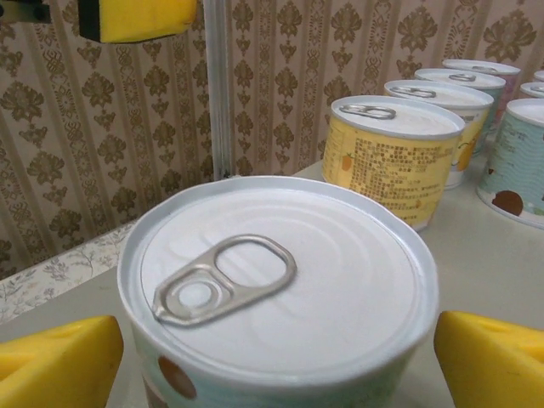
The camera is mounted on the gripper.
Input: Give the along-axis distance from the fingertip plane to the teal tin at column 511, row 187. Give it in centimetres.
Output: around 12.4cm
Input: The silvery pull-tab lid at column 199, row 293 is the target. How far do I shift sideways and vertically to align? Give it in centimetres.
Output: 1.7cm to the left, 2.5cm up
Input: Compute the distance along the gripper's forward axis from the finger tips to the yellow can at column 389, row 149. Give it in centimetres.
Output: around 9.3cm
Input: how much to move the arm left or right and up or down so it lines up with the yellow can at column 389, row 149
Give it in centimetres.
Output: 5.8cm to the right, 2.6cm up
